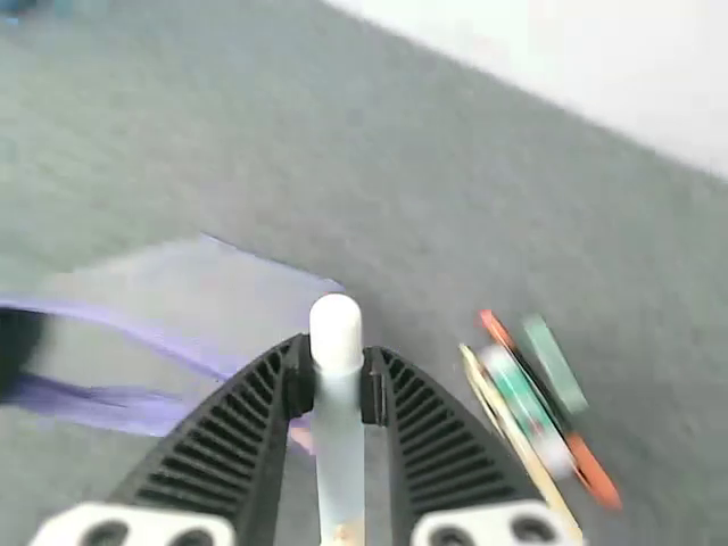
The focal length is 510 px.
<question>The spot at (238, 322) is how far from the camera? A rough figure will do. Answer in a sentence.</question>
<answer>The spot at (238, 322) is at a depth of 37 cm.</answer>
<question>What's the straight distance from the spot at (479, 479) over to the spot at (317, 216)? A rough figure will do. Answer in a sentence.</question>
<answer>The Euclidean distance from the spot at (479, 479) to the spot at (317, 216) measures 34 cm.</answer>
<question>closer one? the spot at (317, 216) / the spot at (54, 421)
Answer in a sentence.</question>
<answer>Of the spot at (317, 216) and the spot at (54, 421), the lower depth value goes to the spot at (54, 421).</answer>
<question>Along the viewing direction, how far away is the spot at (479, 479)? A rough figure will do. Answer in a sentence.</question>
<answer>The photo places the spot at (479, 479) at a depth of 9 cm.</answer>
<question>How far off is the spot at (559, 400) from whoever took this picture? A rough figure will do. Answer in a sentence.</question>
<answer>The spot at (559, 400) lies at roughly 36 cm from the camera.</answer>
